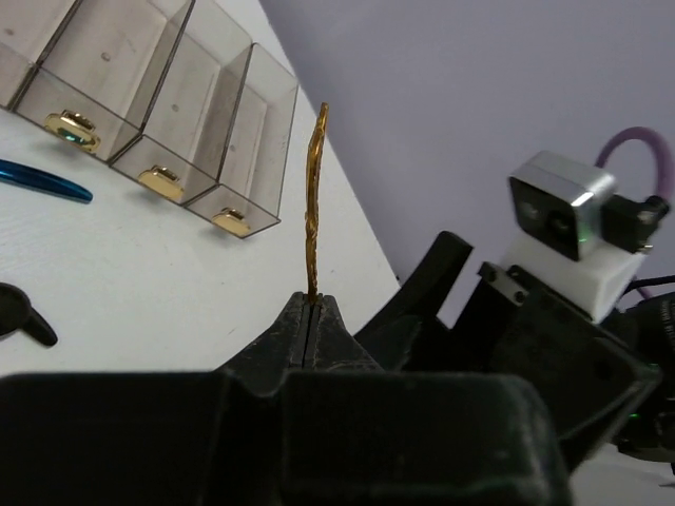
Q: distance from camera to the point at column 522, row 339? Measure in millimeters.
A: 200 millimeters
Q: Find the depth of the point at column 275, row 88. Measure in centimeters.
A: 55.8 centimeters
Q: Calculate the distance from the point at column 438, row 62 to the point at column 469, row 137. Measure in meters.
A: 0.120 meters
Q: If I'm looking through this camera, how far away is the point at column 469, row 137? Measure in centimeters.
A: 63.1 centimeters
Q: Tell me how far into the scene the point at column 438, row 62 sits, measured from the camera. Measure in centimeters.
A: 60.7 centimeters
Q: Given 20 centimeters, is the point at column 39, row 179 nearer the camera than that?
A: no
